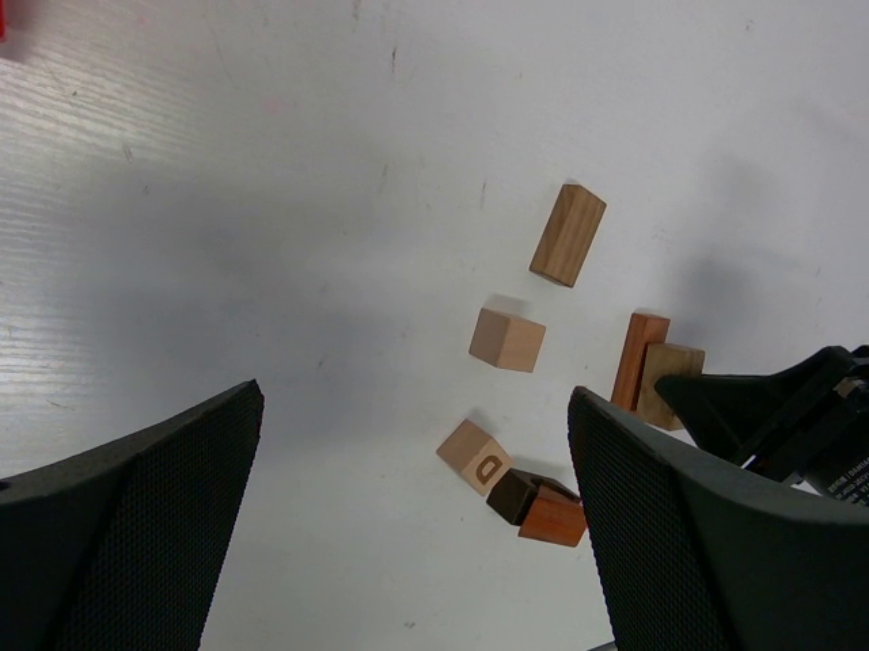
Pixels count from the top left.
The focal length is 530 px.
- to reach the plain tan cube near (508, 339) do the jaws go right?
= Yes
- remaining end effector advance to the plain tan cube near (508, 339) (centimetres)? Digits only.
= 11.2
